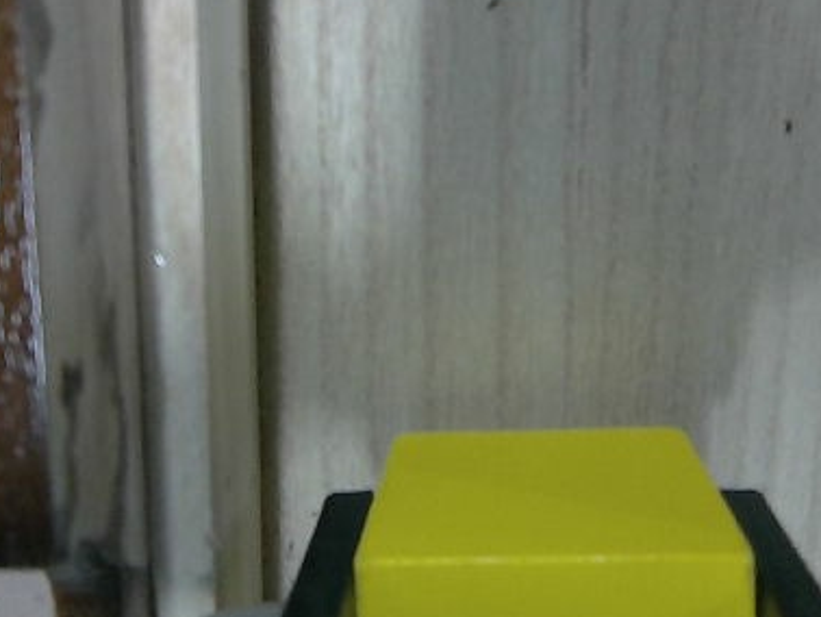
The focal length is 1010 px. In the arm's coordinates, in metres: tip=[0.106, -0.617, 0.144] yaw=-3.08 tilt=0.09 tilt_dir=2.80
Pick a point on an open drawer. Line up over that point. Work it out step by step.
Open drawer: at (628, 94)
Spot straight below the gripper: (540, 545)
Offset right in the picture ~ 0.019 m
Offset up in the picture ~ 0.070 m
Picture right, in the arm's axes = (cos(yaw), sin(yaw)) = (cos(-3.08), sin(-3.08)) = (-0.998, -0.062)
Picture up, in the arm's axes = (-sin(yaw), cos(yaw)) = (0.062, -0.998)
Move = offset right * picture right + offset up * picture up = 0.019 * (-0.998, -0.062) + 0.070 * (0.062, -0.998) = (-0.015, -0.071) m
New position = tip + move = (0.106, -0.617) + (-0.015, -0.071) = (0.091, -0.688) m
Length of the move = sqrt((-0.015)**2 + (-0.071)**2) = 0.073 m
Already lined up (within 0.02 m)? 0.073 >= 0.02, so no
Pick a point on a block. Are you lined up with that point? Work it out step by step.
Block: at (541, 550)
Spot straight below the gripper: (540, 545)
Offset right in the picture ~ -0.003 m
Offset up in the picture ~ 0.013 m
Picture right, in the arm's axes = (cos(yaw), sin(yaw)) = (cos(-3.08), sin(-3.08)) = (-0.998, -0.062)
Picture up, in the arm's axes = (-sin(yaw), cos(yaw)) = (0.062, -0.998)
Move = offset right * picture right + offset up * picture up = -0.003 * (-0.998, -0.062) + 0.013 * (0.062, -0.998) = (0.004, -0.013) m
New position = tip + move = (0.106, -0.617) + (0.004, -0.013) = (0.110, -0.630) m
Length of the move = sqrt(0.004**2 + (-0.013)**2) = 0.014 m
Lined up (within 0.02 m)? 0.014 < 0.02, so yes
